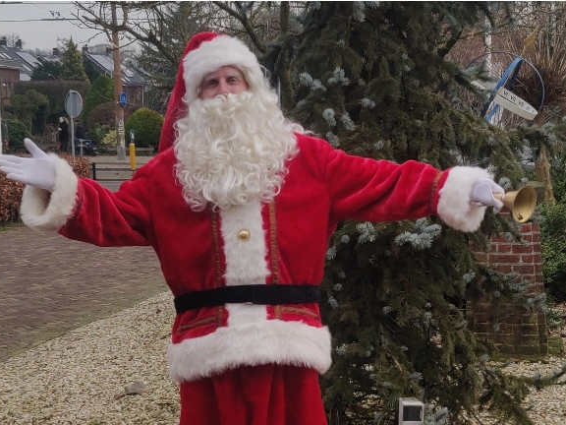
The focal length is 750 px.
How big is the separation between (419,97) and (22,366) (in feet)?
12.4

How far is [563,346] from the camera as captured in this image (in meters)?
6.01

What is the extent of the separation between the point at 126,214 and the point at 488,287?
215 centimetres

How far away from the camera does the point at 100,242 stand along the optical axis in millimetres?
2613

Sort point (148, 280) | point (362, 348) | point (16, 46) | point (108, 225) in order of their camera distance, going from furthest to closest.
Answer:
point (16, 46) → point (148, 280) → point (362, 348) → point (108, 225)

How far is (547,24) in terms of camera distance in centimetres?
1151

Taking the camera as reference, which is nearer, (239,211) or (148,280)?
(239,211)

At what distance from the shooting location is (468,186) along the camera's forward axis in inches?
99.4

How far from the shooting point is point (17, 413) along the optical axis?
4.74 m

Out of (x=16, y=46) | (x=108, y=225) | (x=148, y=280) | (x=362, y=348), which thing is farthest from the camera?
(x=16, y=46)

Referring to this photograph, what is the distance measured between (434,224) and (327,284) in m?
0.68

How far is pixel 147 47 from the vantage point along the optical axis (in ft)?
26.9

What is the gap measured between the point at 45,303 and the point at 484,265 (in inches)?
204

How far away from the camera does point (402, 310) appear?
3.63 meters

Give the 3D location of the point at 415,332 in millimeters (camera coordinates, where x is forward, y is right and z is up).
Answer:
(3845, 675, -611)

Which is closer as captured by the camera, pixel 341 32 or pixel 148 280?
pixel 341 32

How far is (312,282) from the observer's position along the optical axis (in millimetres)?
2749

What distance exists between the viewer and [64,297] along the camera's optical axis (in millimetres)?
8028

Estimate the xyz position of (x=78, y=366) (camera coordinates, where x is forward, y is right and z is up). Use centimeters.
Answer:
(572, -158, -119)

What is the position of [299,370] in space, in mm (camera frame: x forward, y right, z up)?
(2650, 57, -559)

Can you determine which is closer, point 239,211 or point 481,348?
point 239,211

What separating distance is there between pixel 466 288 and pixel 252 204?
1.77 metres

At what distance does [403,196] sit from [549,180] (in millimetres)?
7009
